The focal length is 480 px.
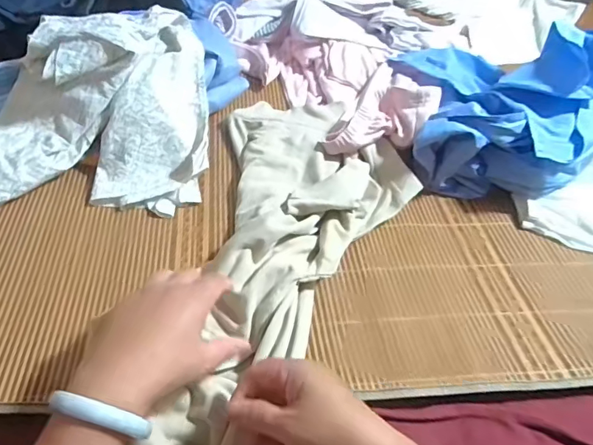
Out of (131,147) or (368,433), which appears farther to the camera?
(131,147)

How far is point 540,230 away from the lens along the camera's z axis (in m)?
0.655

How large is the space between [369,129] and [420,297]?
23.8 centimetres

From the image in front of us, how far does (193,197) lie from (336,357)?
10.61 inches

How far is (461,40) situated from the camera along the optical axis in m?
0.945

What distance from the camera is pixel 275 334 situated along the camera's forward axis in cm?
46.8

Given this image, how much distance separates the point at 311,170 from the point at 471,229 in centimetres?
22.4

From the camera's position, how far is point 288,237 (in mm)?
540

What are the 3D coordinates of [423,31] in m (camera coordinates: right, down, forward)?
(0.238, -0.363, 0.911)

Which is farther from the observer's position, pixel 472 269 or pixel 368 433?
pixel 472 269

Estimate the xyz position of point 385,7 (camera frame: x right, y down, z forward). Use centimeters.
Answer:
(16.6, -40.6, 89.7)

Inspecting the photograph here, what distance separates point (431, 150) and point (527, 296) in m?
0.210

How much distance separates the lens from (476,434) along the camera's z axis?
1.569 feet

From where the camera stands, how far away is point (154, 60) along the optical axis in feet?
2.008

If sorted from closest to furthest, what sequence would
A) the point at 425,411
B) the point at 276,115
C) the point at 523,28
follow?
1. the point at 425,411
2. the point at 276,115
3. the point at 523,28

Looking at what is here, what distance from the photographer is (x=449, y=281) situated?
58.8 centimetres

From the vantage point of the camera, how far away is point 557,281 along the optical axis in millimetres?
606

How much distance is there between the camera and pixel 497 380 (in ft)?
1.618

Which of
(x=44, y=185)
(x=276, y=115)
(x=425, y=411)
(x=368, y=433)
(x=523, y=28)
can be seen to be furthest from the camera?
(x=523, y=28)

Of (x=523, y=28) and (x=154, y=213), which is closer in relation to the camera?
(x=154, y=213)

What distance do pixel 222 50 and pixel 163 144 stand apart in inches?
8.17

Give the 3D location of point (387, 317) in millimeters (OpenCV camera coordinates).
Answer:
(98, 103, 537)

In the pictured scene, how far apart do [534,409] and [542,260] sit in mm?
205
